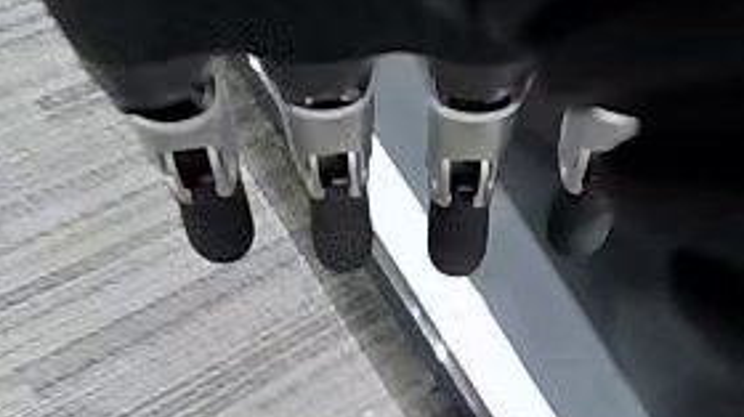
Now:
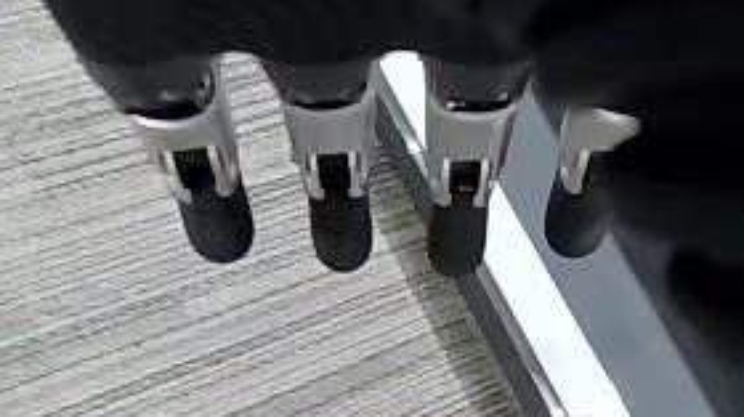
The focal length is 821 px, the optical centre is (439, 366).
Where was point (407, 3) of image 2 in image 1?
on the gripper
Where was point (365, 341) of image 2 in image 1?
hidden
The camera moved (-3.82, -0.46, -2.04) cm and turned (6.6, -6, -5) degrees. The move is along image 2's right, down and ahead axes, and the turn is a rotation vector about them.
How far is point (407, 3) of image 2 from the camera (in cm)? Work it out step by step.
Match in image 1: it moves with the camera, so can't triangulate
Estimated depth ≈ 7.9 cm
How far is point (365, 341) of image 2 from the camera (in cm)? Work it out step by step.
Match in image 1: hidden, so can't triangulate
Estimated depth ≈ 67.9 cm
